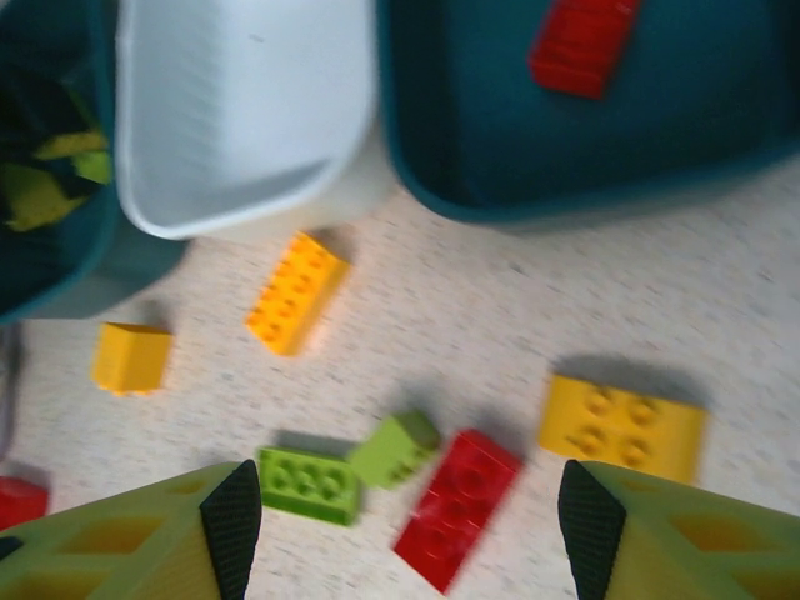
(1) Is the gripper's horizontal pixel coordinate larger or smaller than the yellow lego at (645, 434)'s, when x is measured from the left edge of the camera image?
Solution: Smaller.
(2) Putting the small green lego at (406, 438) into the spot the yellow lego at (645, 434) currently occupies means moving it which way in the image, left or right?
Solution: Right.
